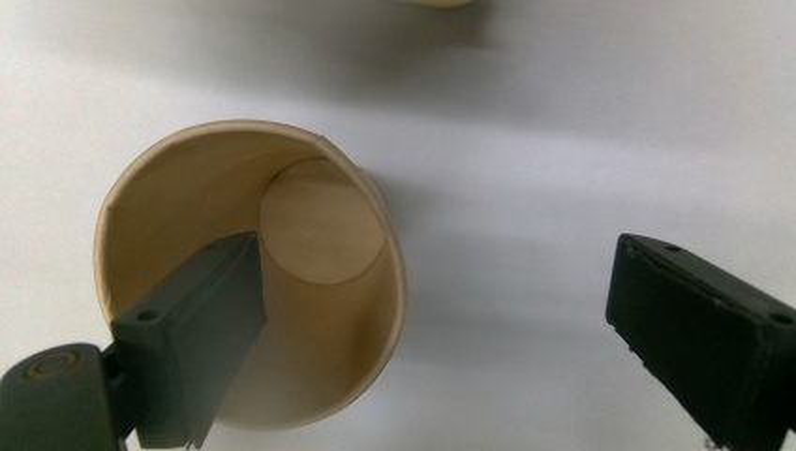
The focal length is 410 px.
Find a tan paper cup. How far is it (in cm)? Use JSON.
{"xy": [239, 175], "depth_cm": 13.7}
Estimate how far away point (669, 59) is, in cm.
15.2
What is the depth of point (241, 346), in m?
0.085
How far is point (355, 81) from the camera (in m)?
0.160
